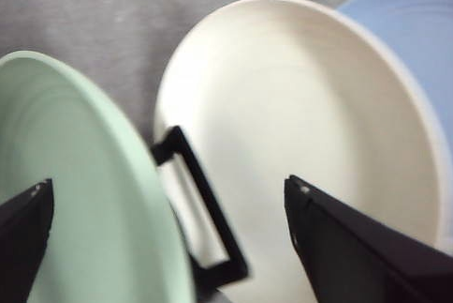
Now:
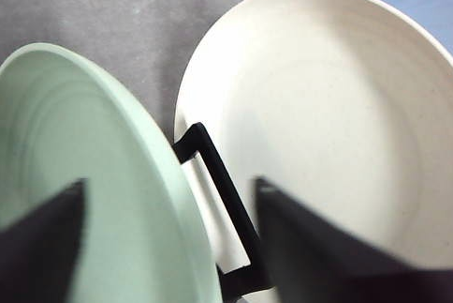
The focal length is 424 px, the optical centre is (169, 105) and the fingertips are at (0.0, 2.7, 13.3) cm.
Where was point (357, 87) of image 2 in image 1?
[320, 91]
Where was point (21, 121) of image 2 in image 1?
[8, 125]
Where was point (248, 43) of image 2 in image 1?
[221, 51]
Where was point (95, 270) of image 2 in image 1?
[80, 262]
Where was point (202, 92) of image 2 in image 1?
[180, 96]
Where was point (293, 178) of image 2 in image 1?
[266, 176]
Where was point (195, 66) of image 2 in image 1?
[172, 72]
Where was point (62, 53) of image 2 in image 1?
[45, 61]
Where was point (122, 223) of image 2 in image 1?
[102, 219]
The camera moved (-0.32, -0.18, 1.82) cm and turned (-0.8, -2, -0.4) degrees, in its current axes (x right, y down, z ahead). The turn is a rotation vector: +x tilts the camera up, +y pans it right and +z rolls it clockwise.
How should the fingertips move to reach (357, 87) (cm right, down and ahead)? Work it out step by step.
Same point in image 1: (320, 91)
Lens distortion: small
Without the rotation = (320, 91) rotated by (0.8, 2, 0.4) degrees = (337, 86)
Disparity in x = 337 − 357 = -20 px
Pixels from centre = 337 − 169 = 168 px
Depth = (focal length × move right − pixels from centre × move ahead) ÷ disparity = (424 × (-0.32) − 168 × 1.82) ÷ (-20) = (-135.68 − 305.76) ÷ (-20) = -441.44 ÷ (-20) = 22.1 cm
Right of the camera = (x − centre x) × depth ÷ focal length = (357 − 169) × 22.1 ÷ 424 = 9.8 cm
Down from the camera = (y − centre y) × depth ÷ focal length = (87 − 105) × 22.1 ÷ 424 = -0.9 cm
From the fingertips = (right, down, depth) − fingertips = (9.8, -0.9, 22.1) − (0.0, 2.7, 13.3) = (9.8, -3.6, 8.8) cm
Would closing now pinch that exact spot? no
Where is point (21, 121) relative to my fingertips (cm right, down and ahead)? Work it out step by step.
Same point in image 1: (8, 125)
Lens distortion: small
Without the rotation = (8, 125) rotated by (0.8, 2, 0.4) degrees = (25, 118)
Disparity in x = 25 − 21 = 4 px, too small to triangulate
Depth ≈ 23.1 cm
Right of the camera = (x − centre x) × depth ÷ focal length = (21 − 169) × 23.1 ÷ 424 = -8.1 cm
Down from the camera = (y − centre y) × depth ÷ focal length = (121 − 105) × 23.1 ÷ 424 = 0.9 cm
From the fingertips = (right, down, depth) − fingertips = (-8.1, 0.9, 23.1) − (0.0, 2.7, 13.3) = (-8.1, -1.8, 9.8) cm
Would closing now pinch that exact spot? no
